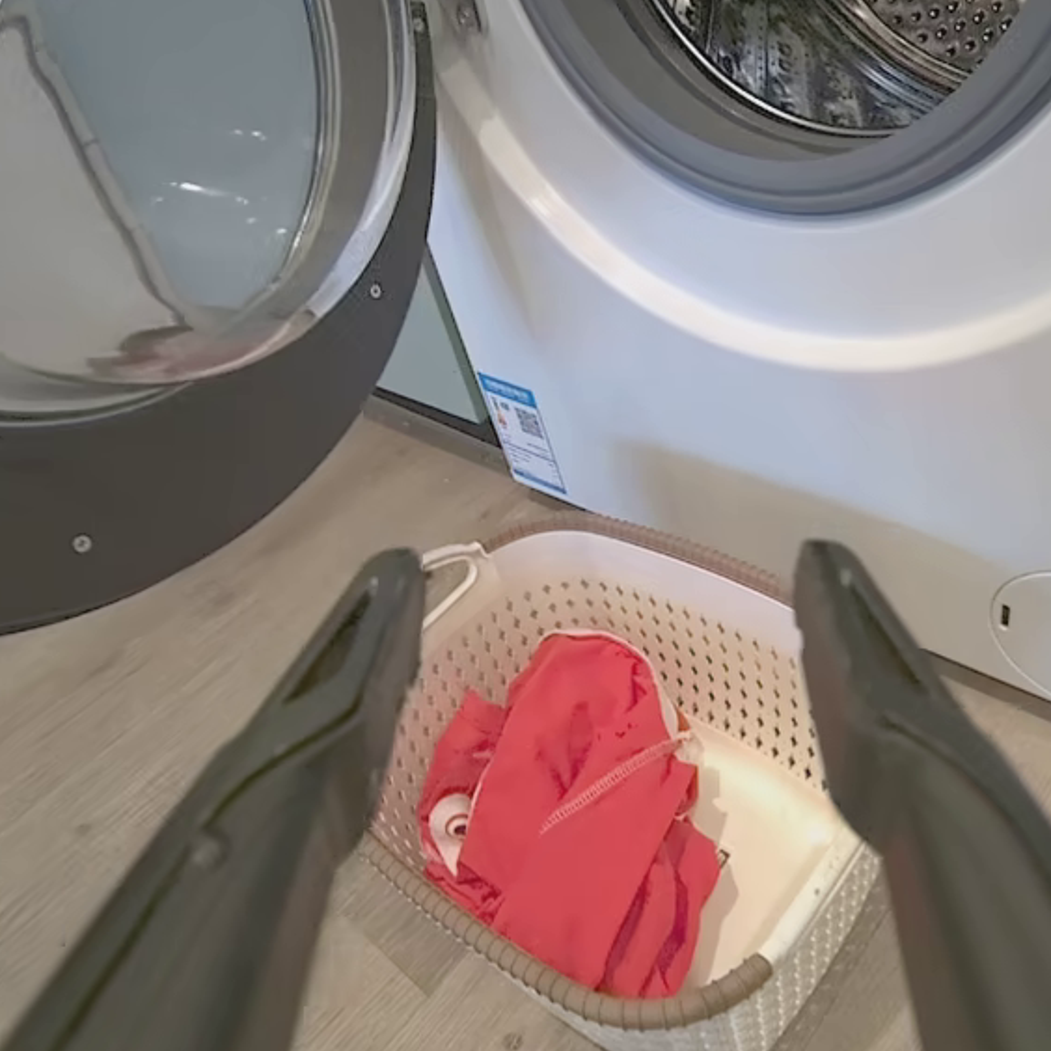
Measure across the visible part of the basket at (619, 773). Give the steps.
True span ≈ 23.3 cm
Edge pixels: (493, 962), (755, 570)
Apparent span = √((755 − 493)² + (962 − 570)²) = 471 px
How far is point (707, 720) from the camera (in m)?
0.580
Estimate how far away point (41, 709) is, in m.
0.748
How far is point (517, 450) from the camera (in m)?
0.782
